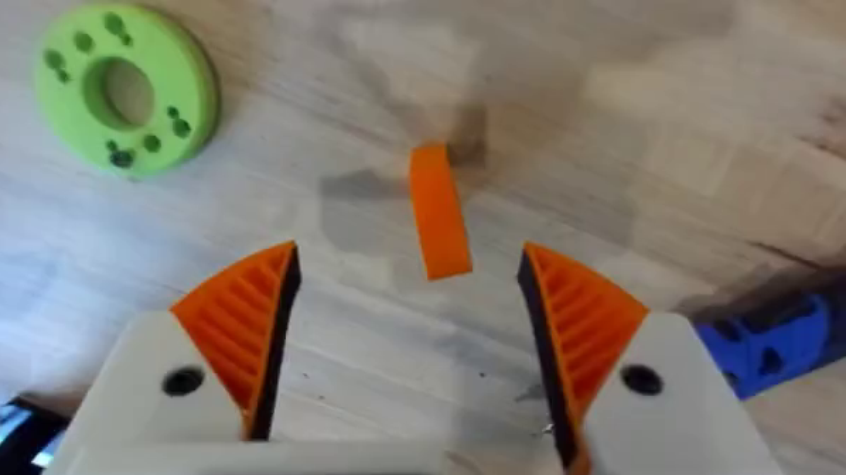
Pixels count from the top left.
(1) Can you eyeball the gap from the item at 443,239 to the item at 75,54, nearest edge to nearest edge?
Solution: 10 cm
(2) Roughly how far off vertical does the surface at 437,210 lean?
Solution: 26 deg
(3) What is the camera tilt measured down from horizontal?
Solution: 68 deg
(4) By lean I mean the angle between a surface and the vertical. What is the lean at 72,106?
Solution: 87 deg
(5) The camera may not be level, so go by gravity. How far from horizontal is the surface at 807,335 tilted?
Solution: 23 deg
